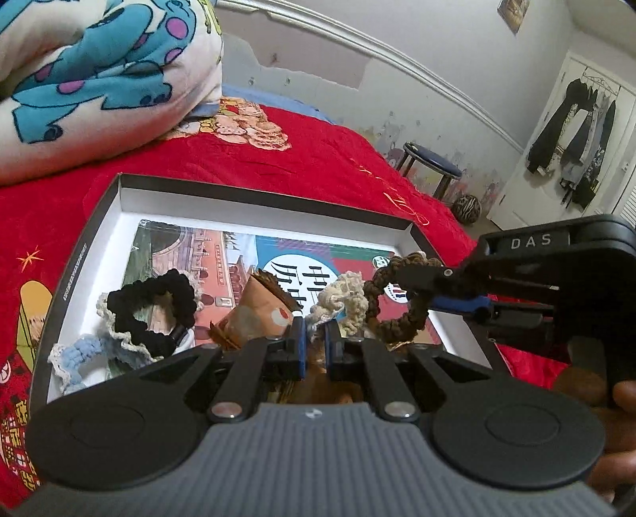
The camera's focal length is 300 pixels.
Query: depth of the surface at column 252, row 405
(Unit: inches) Use a full sentence.
Result: The surface at column 252, row 405 lies at roughly 2.5in from the camera.
Query: distance from camera to the surface at column 385, row 201 in inches? Use a full sentence.
Result: The depth at the surface at column 385, row 201 is 17.5in.
Query: How far back from the lens is the surface at column 411, row 107 in inches? Use a full sentence.
Result: From where the picture was taken, the surface at column 411, row 107 is about 55.5in away.
Query: Tell me: the surface at column 383, row 361 or the surface at column 79, row 204, which is nearer the camera? Use a full sentence.
Result: Comparing the surface at column 383, row 361 and the surface at column 79, row 204, the smaller distance from the camera belongs to the surface at column 383, row 361.
